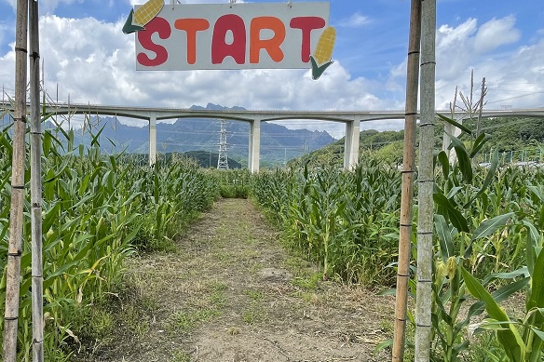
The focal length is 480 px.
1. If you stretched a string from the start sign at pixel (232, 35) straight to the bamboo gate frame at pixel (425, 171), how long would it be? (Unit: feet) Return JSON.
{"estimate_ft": 3.5}
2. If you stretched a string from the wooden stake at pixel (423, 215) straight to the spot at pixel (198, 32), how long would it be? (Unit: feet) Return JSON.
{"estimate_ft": 4.3}
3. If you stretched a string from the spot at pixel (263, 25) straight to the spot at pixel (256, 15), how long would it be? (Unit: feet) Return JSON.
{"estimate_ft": 0.2}
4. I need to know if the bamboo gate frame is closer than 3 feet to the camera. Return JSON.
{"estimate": false}
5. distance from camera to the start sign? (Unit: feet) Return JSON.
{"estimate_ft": 7.3}
